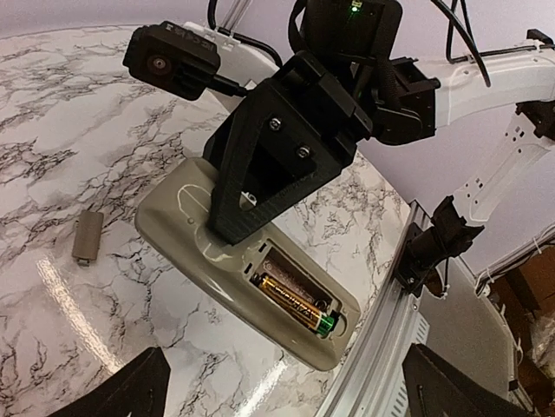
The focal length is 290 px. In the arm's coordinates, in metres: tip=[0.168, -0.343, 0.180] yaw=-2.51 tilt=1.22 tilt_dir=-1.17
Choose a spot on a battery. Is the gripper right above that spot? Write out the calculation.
Battery: at (315, 319)
Where the gripper would land: (176, 396)
Error right in the image ~ 0.030 m
Error up in the image ~ 0.033 m
Image right, in the arm's axes = (cos(yaw), sin(yaw)) = (cos(-2.51), sin(-2.51)) = (-0.807, -0.590)
Image up, in the arm's axes = (-sin(yaw), cos(yaw)) = (0.590, -0.807)
Move = error right * image right + error up * image up = 0.030 * (-0.807, -0.590) + 0.033 * (0.590, -0.807) = (-0.005, -0.044) m
New position = tip + move = (0.168, -0.343) + (-0.005, -0.044) = (0.163, -0.387) m
Distance to move = sqrt((-0.005)**2 + (-0.044)**2) = 0.044 m
Lined up (within 0.02 m)? 0.044 >= 0.02, so no
